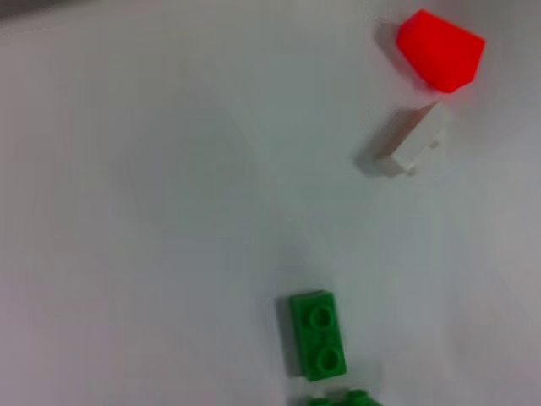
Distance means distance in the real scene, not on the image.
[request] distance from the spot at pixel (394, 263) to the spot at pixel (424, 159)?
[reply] 4.6 centimetres
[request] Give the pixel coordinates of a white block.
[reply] (412, 139)
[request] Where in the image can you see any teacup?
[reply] Not in the image
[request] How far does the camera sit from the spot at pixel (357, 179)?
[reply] 21.4 centimetres
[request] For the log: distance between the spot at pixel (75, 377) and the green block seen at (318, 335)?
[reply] 9.0 centimetres
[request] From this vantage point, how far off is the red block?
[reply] 20.9 centimetres
